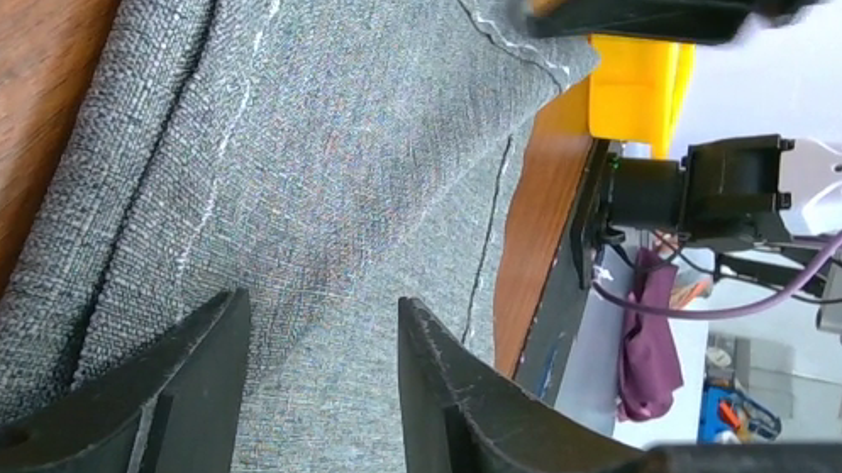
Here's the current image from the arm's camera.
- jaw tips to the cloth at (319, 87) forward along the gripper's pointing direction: 53 mm
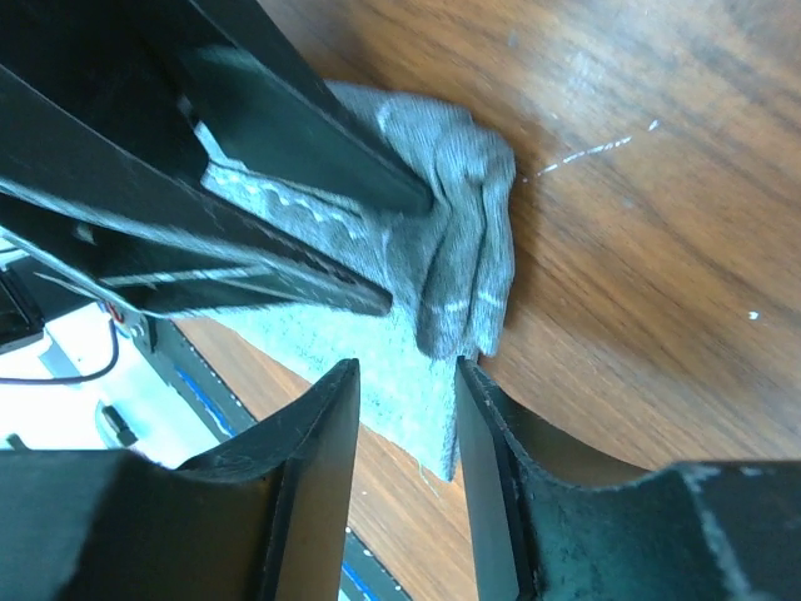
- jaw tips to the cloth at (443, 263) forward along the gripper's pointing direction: 30 mm
